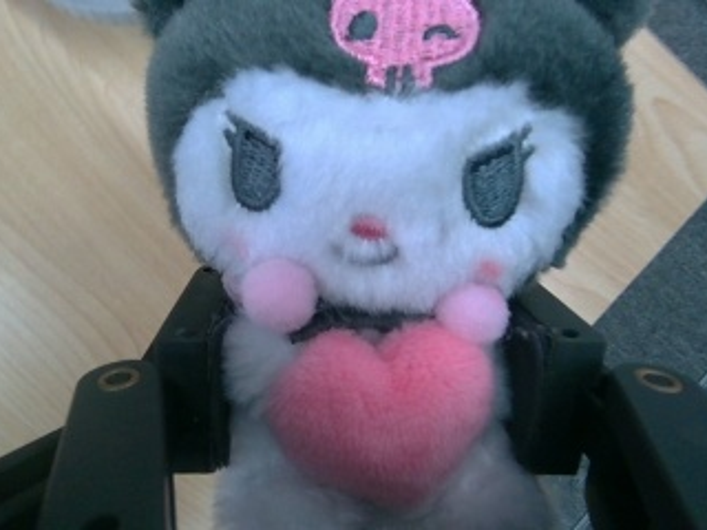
### depth check: the surface at (630, 314) vs the plush toy at pixel (376, 332), which is farther
Answer in JSON.
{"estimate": "surface at (630, 314)"}

### What's the depth to the surface at (507, 277)? Answer in inches. Answer in JSON.
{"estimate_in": 3.0}

### Based on this photo, what's the distance between the surface at (630, 314) and the plush toy at pixel (376, 332)? Answer in inches. Answer in JSON.
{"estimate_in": 44.4}

### Q: distance between the surface at (135, 149) and the surface at (78, 451)? Answer in inches. Answer in JSON.
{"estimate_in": 10.5}

